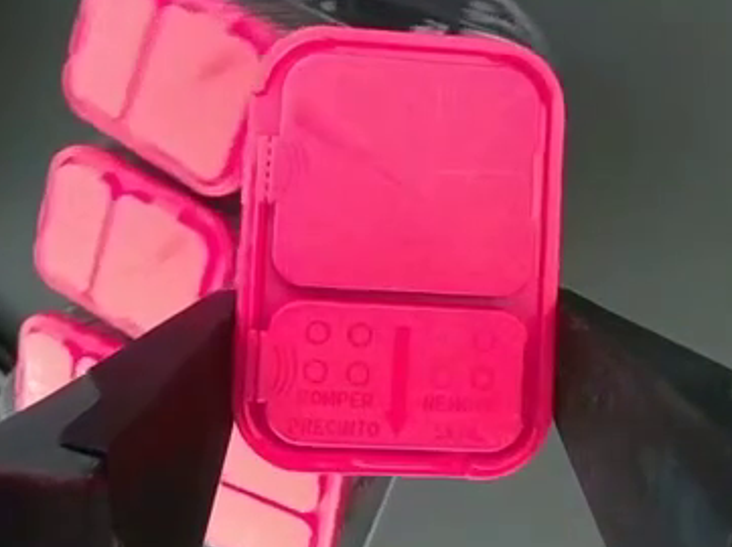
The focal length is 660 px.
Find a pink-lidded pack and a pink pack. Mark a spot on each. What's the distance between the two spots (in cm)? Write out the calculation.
Pink-lidded pack: pixel (402, 183), depth ~ 9.2 cm
Pink pack: pixel (167, 43), depth ~ 16.8 cm
Offset in the image plane ~ 6.5 cm
Depth offset = 16.8 - 9.2 = 7.6 cm
Total distance = sqrt(offset in the image plane**2 + depth offset**2) = sqrt(6.5**2 + 7.6**2) = 10.0 cm
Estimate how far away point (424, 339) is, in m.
0.093
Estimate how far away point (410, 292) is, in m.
0.093
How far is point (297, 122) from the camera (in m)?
0.092
